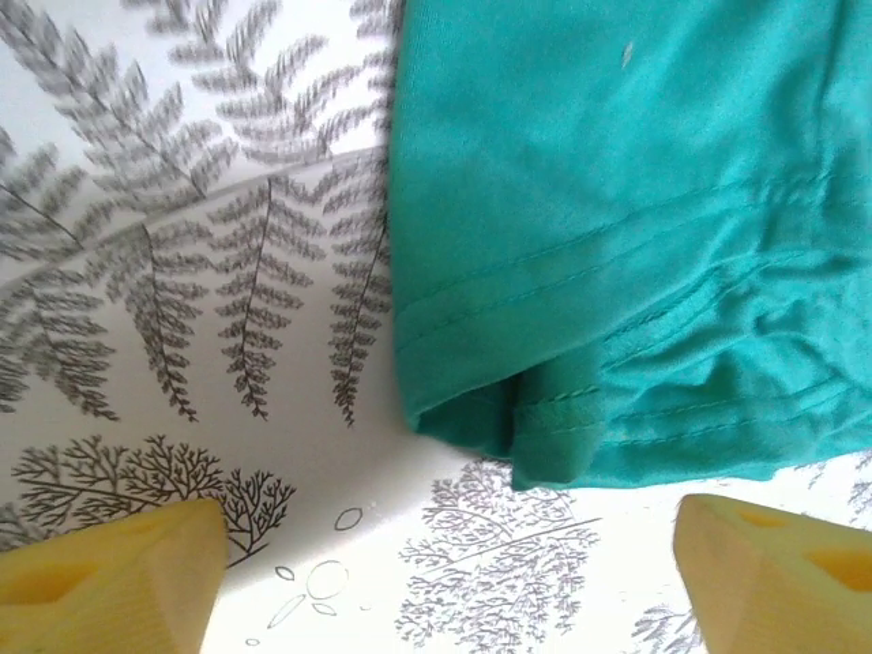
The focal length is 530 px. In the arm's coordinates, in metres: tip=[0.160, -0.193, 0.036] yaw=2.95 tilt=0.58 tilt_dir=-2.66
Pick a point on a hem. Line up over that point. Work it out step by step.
Hem: pixel (463, 429)
Spot straight below the gripper: (396, 474)
Error right in the image ~ 0.016 m
Error up in the image ~ 0.009 m
Image right, in the arm's axes = (cos(yaw), sin(yaw)) = (cos(2.95), sin(2.95)) = (-0.982, 0.190)
Image up, in the arm's axes = (-sin(yaw), cos(yaw)) = (-0.190, -0.982)
Move = error right * image right + error up * image up = 0.016 * (-0.982, 0.190) + 0.009 * (-0.190, -0.982) = (-0.017, -0.006) m
Goal = tip + move = (0.160, -0.193) + (-0.017, -0.006) = (0.143, -0.199) m
Distance to move = sqrt((-0.017)**2 + (-0.006)**2) = 0.018 m
Lined up to begin with (within 0.02 m)? 0.018 < 0.02, so yes
